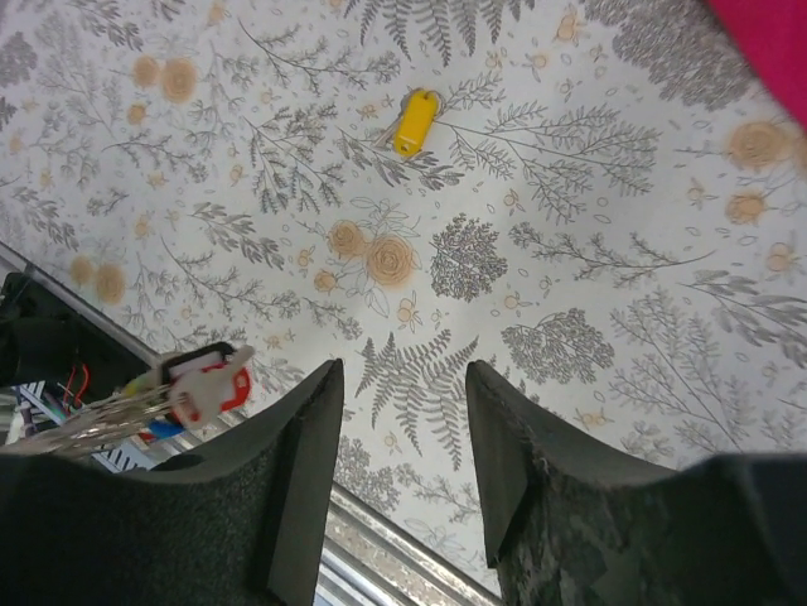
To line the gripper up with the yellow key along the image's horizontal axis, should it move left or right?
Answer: right
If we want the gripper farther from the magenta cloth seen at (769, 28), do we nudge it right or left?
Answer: left
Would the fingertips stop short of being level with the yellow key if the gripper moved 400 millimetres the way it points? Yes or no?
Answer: no
